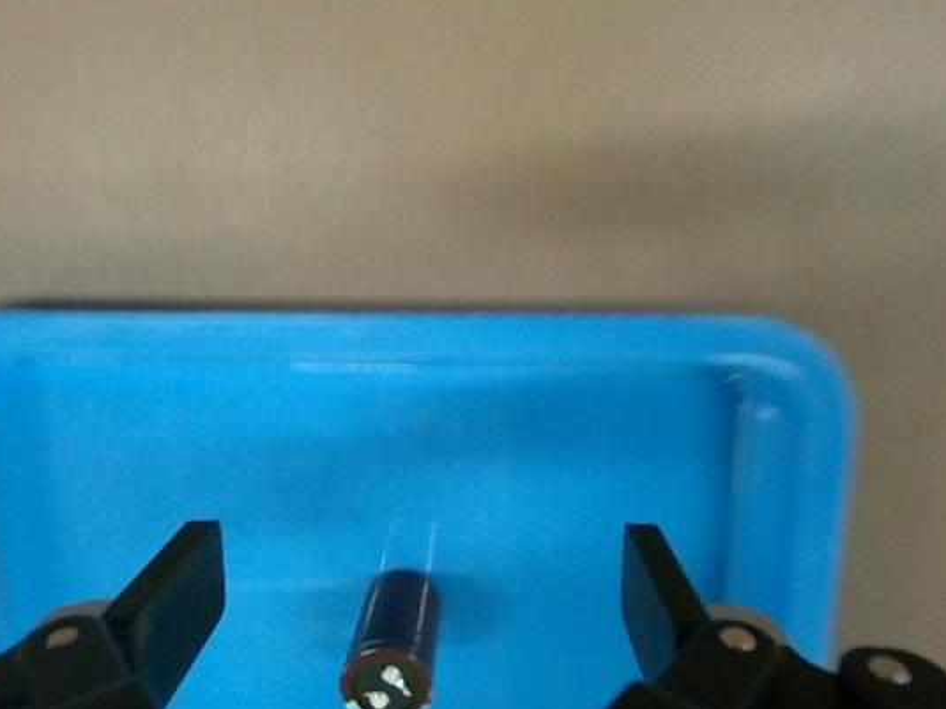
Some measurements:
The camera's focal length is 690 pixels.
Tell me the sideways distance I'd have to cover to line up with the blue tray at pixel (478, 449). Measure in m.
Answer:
Right by 0.015 m
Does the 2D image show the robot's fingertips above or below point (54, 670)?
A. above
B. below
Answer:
A.
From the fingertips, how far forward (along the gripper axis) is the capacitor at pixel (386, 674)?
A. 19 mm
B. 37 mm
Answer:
B.
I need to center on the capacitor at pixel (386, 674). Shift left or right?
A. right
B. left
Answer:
B.
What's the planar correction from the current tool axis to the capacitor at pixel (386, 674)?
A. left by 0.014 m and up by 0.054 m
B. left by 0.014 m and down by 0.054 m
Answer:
B.
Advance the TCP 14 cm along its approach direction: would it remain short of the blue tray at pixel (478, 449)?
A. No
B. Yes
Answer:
A.
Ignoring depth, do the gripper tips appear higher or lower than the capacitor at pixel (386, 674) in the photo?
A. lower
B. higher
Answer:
B.
